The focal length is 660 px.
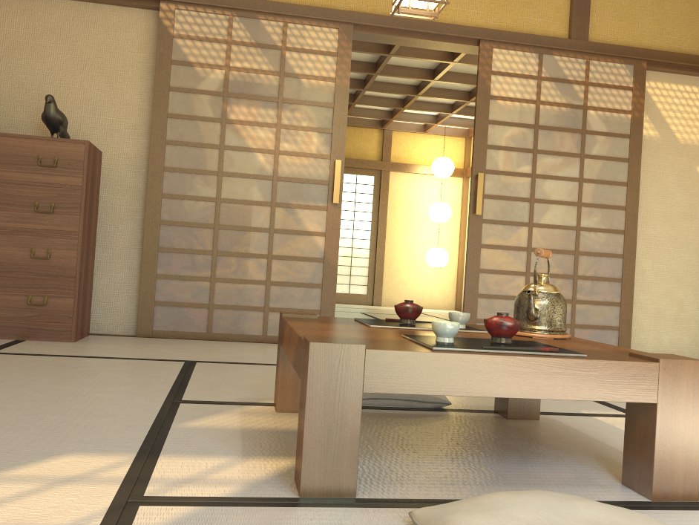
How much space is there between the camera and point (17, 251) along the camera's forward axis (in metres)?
3.78

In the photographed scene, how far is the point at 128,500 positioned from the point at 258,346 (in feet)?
9.36

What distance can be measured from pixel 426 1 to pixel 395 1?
0.59 feet

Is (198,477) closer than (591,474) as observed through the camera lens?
Yes

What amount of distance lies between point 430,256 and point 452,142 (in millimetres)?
2091

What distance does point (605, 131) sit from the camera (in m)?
4.95

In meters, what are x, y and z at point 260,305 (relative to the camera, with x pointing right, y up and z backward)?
(-0.61, -0.30, -4.50)

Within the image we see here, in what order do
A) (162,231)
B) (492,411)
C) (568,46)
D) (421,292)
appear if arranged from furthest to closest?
(421,292), (568,46), (162,231), (492,411)

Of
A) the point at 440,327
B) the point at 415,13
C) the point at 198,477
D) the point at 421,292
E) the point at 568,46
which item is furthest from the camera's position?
the point at 421,292

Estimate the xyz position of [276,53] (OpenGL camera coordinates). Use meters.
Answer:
(-0.50, 1.44, -4.53)

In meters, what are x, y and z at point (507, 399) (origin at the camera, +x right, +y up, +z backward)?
(0.60, -0.52, -2.50)

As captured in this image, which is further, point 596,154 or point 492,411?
point 596,154

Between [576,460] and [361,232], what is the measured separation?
888cm

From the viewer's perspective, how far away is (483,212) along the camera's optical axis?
478cm

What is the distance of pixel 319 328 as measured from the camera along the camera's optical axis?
1966 mm

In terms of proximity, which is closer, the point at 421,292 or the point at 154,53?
the point at 154,53

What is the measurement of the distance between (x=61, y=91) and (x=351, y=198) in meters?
6.66

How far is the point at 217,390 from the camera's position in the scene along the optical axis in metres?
2.68

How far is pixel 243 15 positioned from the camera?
4.48 metres

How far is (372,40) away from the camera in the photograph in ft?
15.8

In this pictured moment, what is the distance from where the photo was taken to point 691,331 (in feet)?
17.0

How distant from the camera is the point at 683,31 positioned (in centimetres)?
517

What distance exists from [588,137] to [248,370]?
10.5ft
